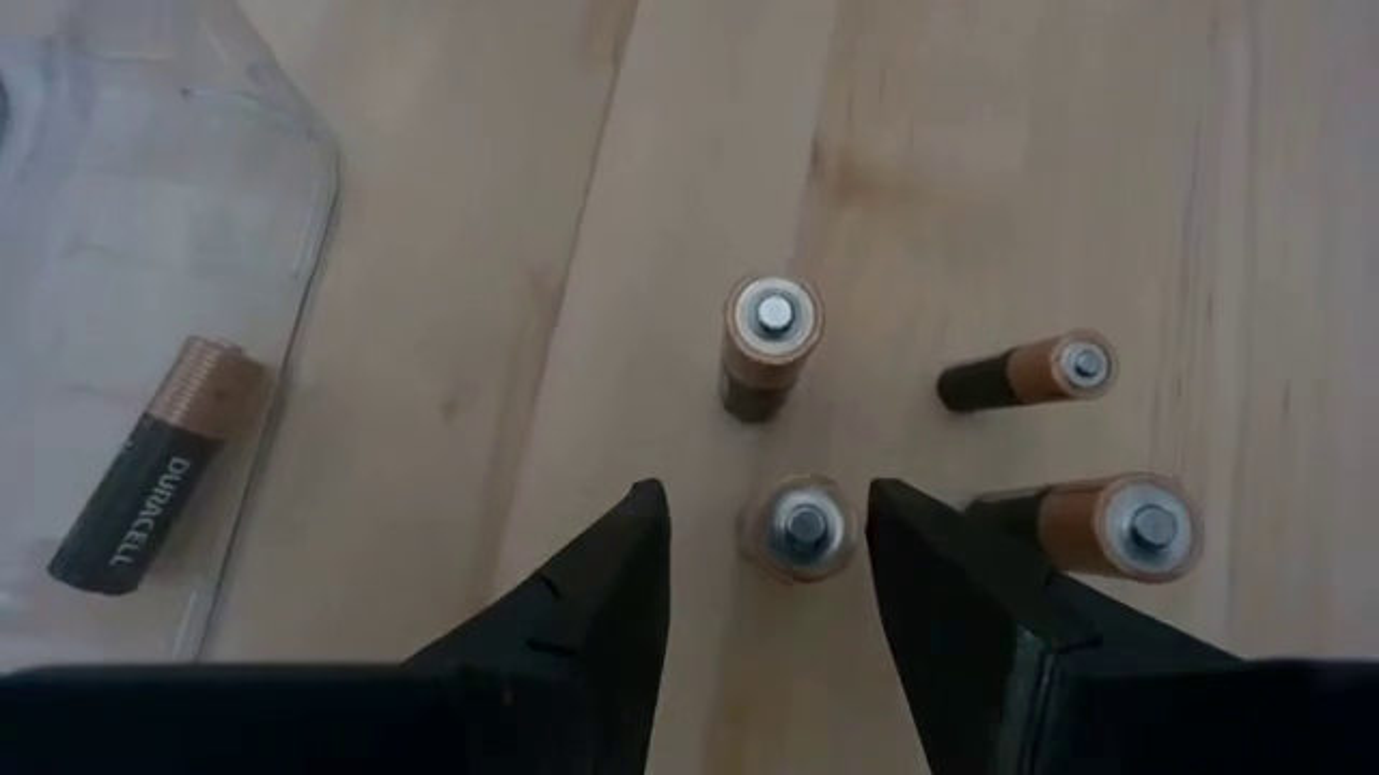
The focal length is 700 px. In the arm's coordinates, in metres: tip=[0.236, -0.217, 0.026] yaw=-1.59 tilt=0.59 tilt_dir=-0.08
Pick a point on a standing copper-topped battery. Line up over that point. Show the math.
Standing copper-topped battery: at (798, 528)
Where the gripper would land: (758, 515)
Offset right in the image ≈ 0.002 m
Offset up in the image ≈ -0.003 m
Image right, in the arm's axes = (cos(yaw), sin(yaw)) = (cos(-1.59), sin(-1.59)) = (-0.019, -1.000)
Image up, in the arm's axes = (-sin(yaw), cos(yaw)) = (1.000, -0.019)
Move = offset right × image right + offset up × image up = 0.002 × (-0.019, -1.000) + (-0.003) × (1.000, -0.019) = (-0.003, -0.002) m
Target = tip + move = (0.236, -0.217) + (-0.003, -0.002) = (0.233, -0.219) m
Length of the move = √((-0.003)² + (-0.002)²) = 0.004 m
Lined up to begin with (within 0.02 m)? 0.004 < 0.02, so yes
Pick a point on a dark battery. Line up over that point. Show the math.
Dark battery: at (158, 466)
Where the gripper would land: (758, 515)
Offset right in the image ≈ -0.109 m
Offset up in the image ≈ 0.010 m
Image right, in the arm's axes = (cos(yaw), sin(yaw)) = (cos(-1.59), sin(-1.59)) = (-0.019, -1.000)
Image up, in the arm's axes = (-sin(yaw), cos(yaw)) = (1.000, -0.019)
Move = offset right × image right + offset up × image up = -0.109 × (-0.019, -1.000) + 0.010 × (1.000, -0.019) = (0.012, 0.109) m
Target = tip + move = (0.236, -0.217) + (0.012, 0.109) = (0.248, -0.108) m
Length of the move = √(0.012² + 0.109²) = 0.110 m
Lined up to begin with (within 0.02 m)? 0.110 ≥ 0.02, so no
